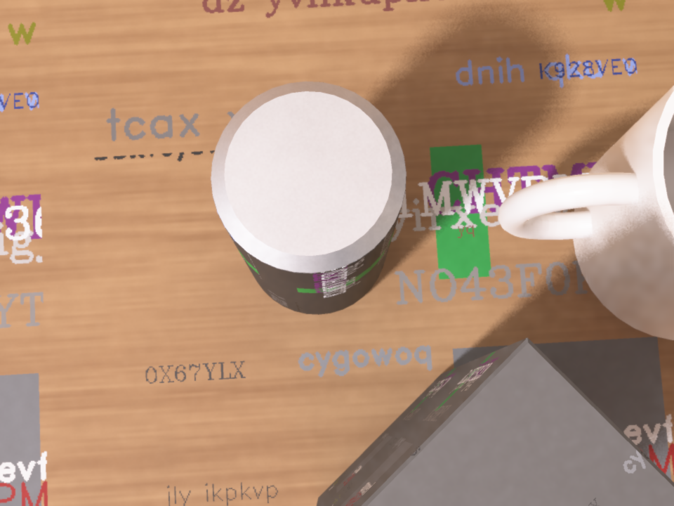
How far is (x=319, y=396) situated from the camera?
43.1cm

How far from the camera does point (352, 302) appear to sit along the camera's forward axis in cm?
42.1

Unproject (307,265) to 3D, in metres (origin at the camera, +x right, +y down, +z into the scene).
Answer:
(-0.008, 0.003, 0.305)

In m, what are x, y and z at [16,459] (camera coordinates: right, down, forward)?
(-0.120, 0.077, 0.428)

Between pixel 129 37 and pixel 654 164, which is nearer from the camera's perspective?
pixel 654 164

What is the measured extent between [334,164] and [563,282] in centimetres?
16.1

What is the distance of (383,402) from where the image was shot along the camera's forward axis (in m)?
0.431

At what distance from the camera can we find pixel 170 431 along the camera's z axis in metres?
0.429

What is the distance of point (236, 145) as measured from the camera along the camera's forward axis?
0.307m

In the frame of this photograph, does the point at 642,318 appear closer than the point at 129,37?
Yes

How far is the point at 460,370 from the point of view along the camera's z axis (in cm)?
34.5

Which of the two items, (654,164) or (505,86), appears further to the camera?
(505,86)

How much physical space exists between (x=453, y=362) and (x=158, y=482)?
0.391 feet

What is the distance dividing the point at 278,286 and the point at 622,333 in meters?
0.149

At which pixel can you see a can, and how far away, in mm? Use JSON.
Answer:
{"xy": [310, 193], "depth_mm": 306}

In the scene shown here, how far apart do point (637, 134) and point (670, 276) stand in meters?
0.046

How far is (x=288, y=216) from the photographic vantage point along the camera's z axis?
12.00 inches

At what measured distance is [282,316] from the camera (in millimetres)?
435
